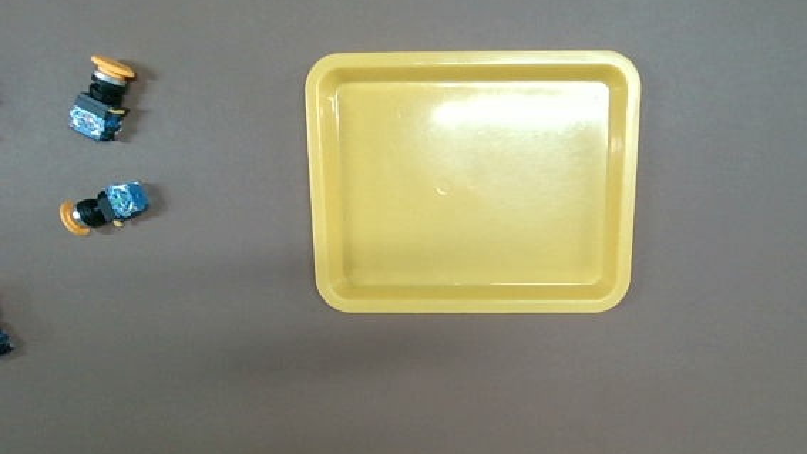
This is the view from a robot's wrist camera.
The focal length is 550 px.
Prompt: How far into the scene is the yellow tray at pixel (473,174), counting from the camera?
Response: 58.5 cm

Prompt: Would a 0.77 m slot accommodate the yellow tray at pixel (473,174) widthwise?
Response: Yes

